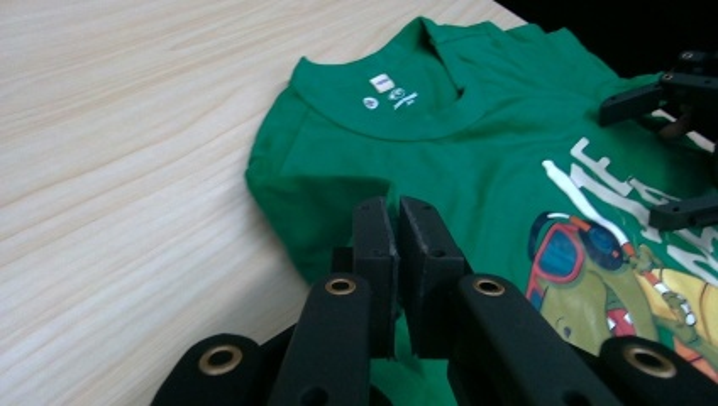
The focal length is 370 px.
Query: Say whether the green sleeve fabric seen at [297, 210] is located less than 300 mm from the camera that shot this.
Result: yes
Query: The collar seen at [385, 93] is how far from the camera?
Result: approx. 241 mm
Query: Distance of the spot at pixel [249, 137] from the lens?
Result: approx. 194 mm
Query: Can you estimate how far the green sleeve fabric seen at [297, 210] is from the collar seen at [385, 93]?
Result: approx. 115 mm
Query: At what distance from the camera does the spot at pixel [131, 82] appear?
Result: approx. 195 mm
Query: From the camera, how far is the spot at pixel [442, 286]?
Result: approx. 78 mm
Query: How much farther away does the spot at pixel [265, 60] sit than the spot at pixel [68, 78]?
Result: approx. 47 mm
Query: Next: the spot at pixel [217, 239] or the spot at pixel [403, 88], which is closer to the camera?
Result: the spot at pixel [217, 239]
